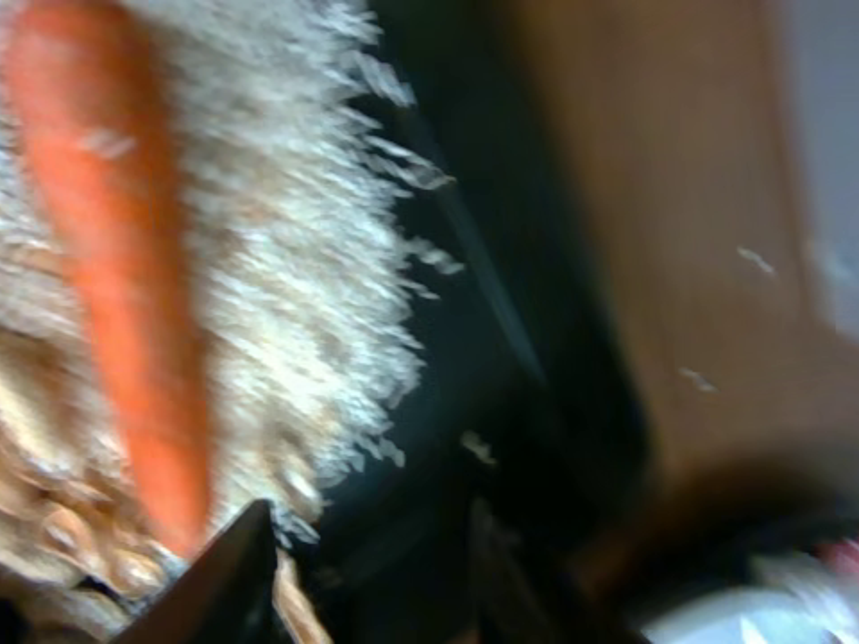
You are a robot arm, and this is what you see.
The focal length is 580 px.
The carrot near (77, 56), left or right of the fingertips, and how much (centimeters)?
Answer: 5.2 centimetres to the left
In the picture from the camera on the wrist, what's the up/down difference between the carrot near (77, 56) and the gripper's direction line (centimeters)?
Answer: 7.0 centimetres up
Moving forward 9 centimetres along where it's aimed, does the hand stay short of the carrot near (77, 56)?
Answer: Nope
